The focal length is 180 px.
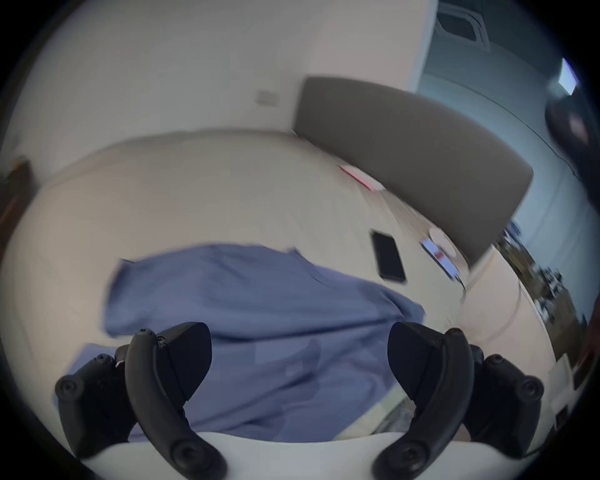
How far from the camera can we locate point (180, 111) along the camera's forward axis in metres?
0.736

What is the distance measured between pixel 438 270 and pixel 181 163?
0.944 m

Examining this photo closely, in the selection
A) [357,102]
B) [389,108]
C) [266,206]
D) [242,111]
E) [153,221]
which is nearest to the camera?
[153,221]

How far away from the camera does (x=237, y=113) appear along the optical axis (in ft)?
3.170

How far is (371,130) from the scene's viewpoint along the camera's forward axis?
0.749 m

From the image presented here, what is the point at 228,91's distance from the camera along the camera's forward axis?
0.819 meters

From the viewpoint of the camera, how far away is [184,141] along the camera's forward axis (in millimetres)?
711

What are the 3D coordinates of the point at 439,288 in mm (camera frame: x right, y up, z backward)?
(383, -131, -382)

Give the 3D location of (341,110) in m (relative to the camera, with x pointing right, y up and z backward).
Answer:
(0.241, 0.769, -0.845)

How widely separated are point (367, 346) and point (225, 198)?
0.445 metres

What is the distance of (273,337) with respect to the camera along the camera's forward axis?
0.226m

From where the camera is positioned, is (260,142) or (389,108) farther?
(260,142)

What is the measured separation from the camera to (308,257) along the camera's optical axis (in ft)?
1.146

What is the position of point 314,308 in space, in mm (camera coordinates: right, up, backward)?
(22, -107, -267)

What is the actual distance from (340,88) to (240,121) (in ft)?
2.297

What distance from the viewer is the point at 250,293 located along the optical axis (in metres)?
0.260

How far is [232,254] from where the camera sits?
0.308 m

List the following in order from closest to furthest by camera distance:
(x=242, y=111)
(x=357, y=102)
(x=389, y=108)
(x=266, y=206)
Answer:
(x=266, y=206) < (x=389, y=108) < (x=357, y=102) < (x=242, y=111)

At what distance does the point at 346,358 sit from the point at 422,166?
30.85 inches

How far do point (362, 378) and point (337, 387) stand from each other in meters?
0.043

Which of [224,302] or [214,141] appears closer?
[224,302]

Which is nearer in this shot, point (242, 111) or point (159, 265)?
point (159, 265)

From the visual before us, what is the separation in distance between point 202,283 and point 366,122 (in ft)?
3.235
